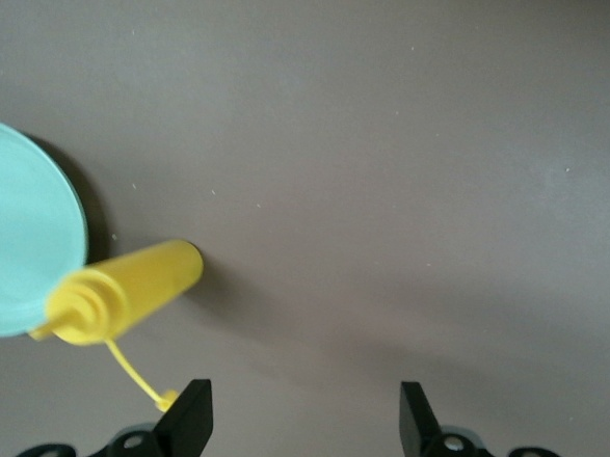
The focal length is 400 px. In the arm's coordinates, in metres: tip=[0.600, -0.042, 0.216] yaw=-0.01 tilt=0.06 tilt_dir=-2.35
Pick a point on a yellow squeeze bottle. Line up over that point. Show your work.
Yellow squeeze bottle: pixel (100, 300)
Going straight down, the gripper lands at: (330, 278)
Error right in the image ≈ -0.128 m
Error up in the image ≈ 0.022 m, after correcting for the viewing angle (in raw pixels, the point is below the landing spot)
Image right, in the arm's axes = (cos(yaw), sin(yaw)) = (cos(-0.01), sin(-0.01)) = (1.000, -0.010)
Image up, in the arm's axes = (-sin(yaw), cos(yaw)) = (0.010, 1.000)
Move = error right · image right + error up · image up = -0.128 · (1.000, -0.010) + 0.022 · (0.010, 1.000) = (-0.128, 0.023) m
Target = tip + move = (0.600, -0.042) + (-0.128, 0.023) = (0.472, -0.019) m
Length of the move = √((-0.128)² + 0.023²) = 0.130 m
Lined up before moving (within 0.02 m)? 0.130 ≥ 0.02, so no
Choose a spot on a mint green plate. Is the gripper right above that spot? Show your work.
Mint green plate: pixel (43, 218)
Going straight down, the gripper lands at: (330, 278)
Error right in the image ≈ -0.266 m
Error up in the image ≈ 0.060 m
Image right, in the arm's axes = (cos(yaw), sin(yaw)) = (cos(-0.01), sin(-0.01)) = (1.000, -0.010)
Image up, in the arm's axes = (-sin(yaw), cos(yaw)) = (0.010, 1.000)
Move = error right · image right + error up · image up = -0.266 · (1.000, -0.010) + 0.060 · (0.010, 1.000) = (-0.265, 0.063) m
Target = tip + move = (0.600, -0.042) + (-0.265, 0.063) = (0.335, 0.021) m
Length of the move = √((-0.265)² + 0.063²) = 0.272 m
Lined up (within 0.02 m)? 0.272 ≥ 0.02, so no
